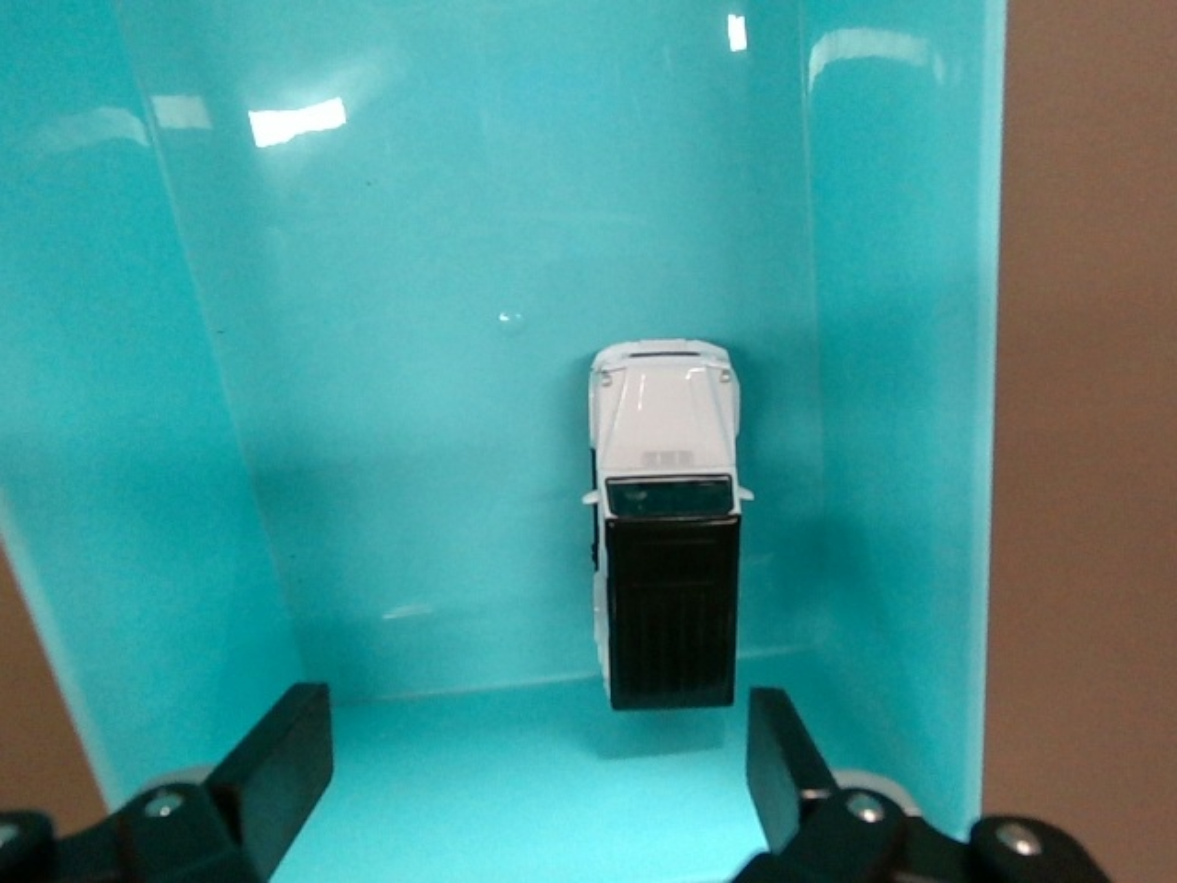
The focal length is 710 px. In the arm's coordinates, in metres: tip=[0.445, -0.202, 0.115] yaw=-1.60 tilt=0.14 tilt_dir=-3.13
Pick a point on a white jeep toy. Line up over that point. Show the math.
White jeep toy: at (664, 497)
Spot straight below the gripper: (560, 521)
Offset right in the picture ≈ 0.035 m
Offset up in the picture ≈ 0.024 m
Picture right, in the arm's axes = (cos(yaw), sin(yaw)) = (cos(-1.60), sin(-1.60)) = (-0.029, -1.000)
Picture up, in the arm's axes = (-sin(yaw), cos(yaw)) = (1.000, -0.029)
Move = offset right · picture right + offset up · picture up = 0.035 · (-0.029, -1.000) + 0.024 · (1.000, -0.029) = (0.023, -0.036) m
Goal = tip + move = (0.445, -0.202) + (0.023, -0.036) = (0.468, -0.238) m
Distance to move = √(0.023² + (-0.036)²) = 0.043 m
Lined up before the move (within 0.02 m)? 0.043 ≥ 0.02, so no
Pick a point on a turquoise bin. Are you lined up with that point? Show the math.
Turquoise bin: at (328, 247)
Spot straight below the gripper: (560, 521)
Offset right in the picture ≈ -0.078 m
Offset up in the picture ≈ 0.104 m
Picture right, in the arm's axes = (cos(yaw), sin(yaw)) = (cos(-1.60), sin(-1.60)) = (-0.029, -1.000)
Picture up, in the arm's axes = (-sin(yaw), cos(yaw)) = (1.000, -0.029)
Move = offset right · picture right + offset up · picture up = -0.078 · (-0.029, -1.000) + 0.104 · (1.000, -0.029) = (0.106, 0.075) m
Goal = tip + move = (0.445, -0.202) + (0.106, 0.075) = (0.551, -0.127) m
Distance to move = √(0.106² + 0.075²) = 0.130 m
Lined up (within 0.02 m)? 0.130 ≥ 0.02, so no
